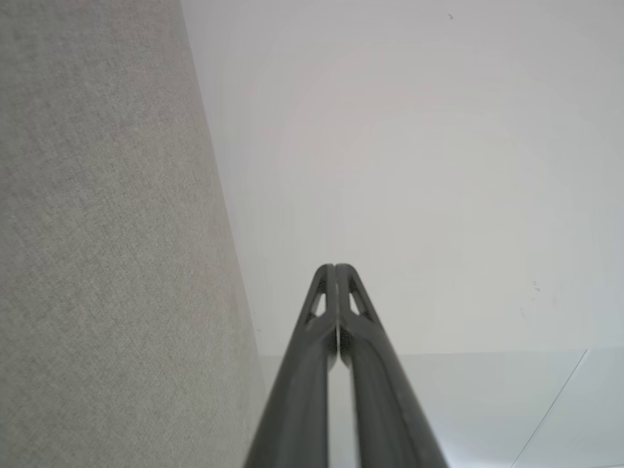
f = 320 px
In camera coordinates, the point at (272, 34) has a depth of 0.473 metres.
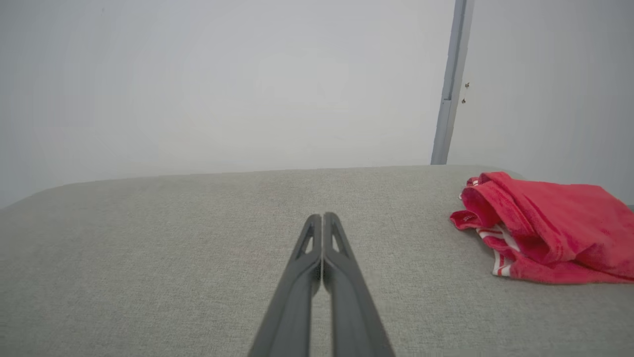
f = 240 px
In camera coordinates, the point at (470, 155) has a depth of 0.704 metres.
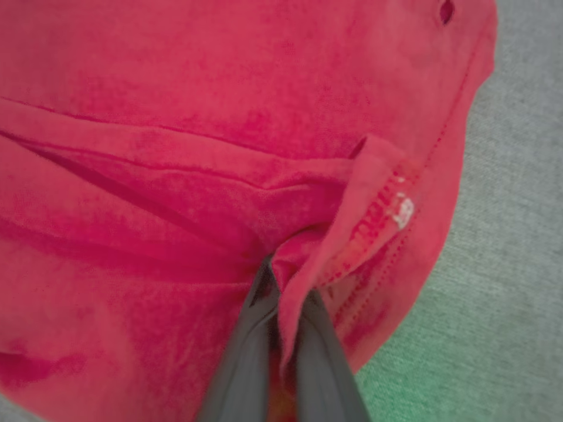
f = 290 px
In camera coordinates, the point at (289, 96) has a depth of 0.109 metres.
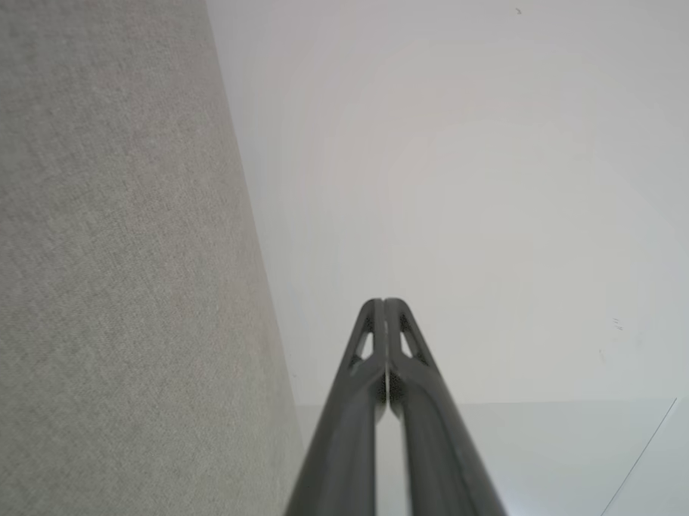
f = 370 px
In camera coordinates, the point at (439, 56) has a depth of 0.470 metres.
